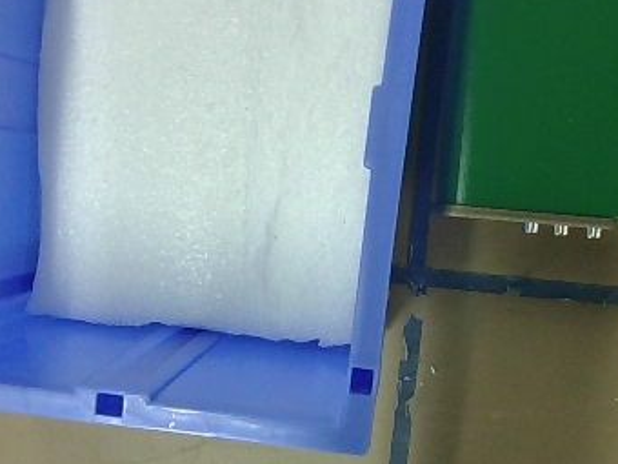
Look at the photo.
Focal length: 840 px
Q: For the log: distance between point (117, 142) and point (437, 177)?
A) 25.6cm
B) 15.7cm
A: B)
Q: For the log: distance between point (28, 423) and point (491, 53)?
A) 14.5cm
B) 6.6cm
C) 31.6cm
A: C)
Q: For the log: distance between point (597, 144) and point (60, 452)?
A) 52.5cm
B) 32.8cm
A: B)
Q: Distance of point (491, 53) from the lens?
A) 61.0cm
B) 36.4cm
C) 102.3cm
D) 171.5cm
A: B)
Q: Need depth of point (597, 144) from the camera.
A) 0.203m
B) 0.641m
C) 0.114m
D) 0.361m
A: D)
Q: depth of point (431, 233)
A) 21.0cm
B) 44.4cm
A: B)
